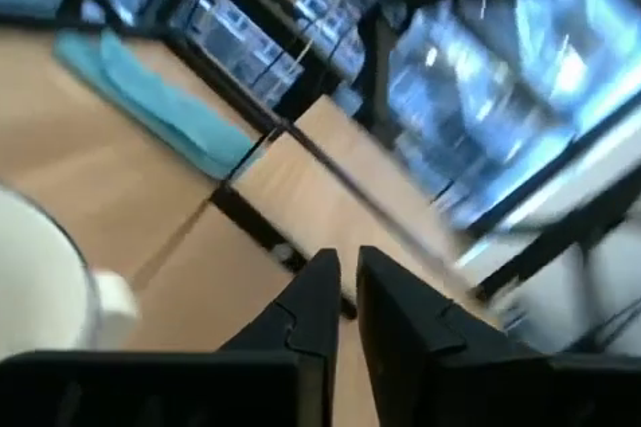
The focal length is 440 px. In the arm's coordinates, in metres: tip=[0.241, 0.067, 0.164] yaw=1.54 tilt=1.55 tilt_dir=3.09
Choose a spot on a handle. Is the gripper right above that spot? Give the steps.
Handle: at (118, 304)
Where the gripper would land: below the picture
Error right in the picture ≈ -0.024 m
Error up in the picture ≈ 0.031 m
Picture right, in the arm's axes = (cos(yaw), sin(yaw)) = (cos(1.54), sin(1.54)) = (0.031, 1.000)
Picture up, in the arm's axes = (-sin(yaw), cos(yaw)) = (-1.000, 0.031)
Move = error right · picture right + error up · picture up = -0.024 · (0.031, 1.000) + 0.031 · (-1.000, 0.031) = (-0.032, -0.023) m
New position = tip + move = (0.241, 0.067) + (-0.032, -0.023) = (0.209, 0.044) m
Length of the move = √((-0.032)² + (-0.023)²) = 0.039 m
Lined up (within 0.02 m)? 0.039 ≥ 0.02, so no
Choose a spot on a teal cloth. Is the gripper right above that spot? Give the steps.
Teal cloth: at (183, 122)
Where the gripper would land: below the picture
Error right in the picture ≈ -0.058 m
Error up in the picture ≈ 0.370 m
Picture right, in the arm's axes = (cos(yaw), sin(yaw)) = (cos(1.54), sin(1.54)) = (0.031, 1.000)
Picture up, in the arm's axes = (-sin(yaw), cos(yaw)) = (-1.000, 0.031)
Move = error right · picture right + error up · picture up = -0.058 · (0.031, 1.000) + 0.370 · (-1.000, 0.031) = (-0.372, -0.047) m
New position = tip + move = (0.241, 0.067) + (-0.372, -0.047) = (-0.131, 0.020) m
Length of the move = √((-0.372)² + (-0.047)²) = 0.375 m
Lined up (within 0.02 m)? 0.375 ≥ 0.02, so no
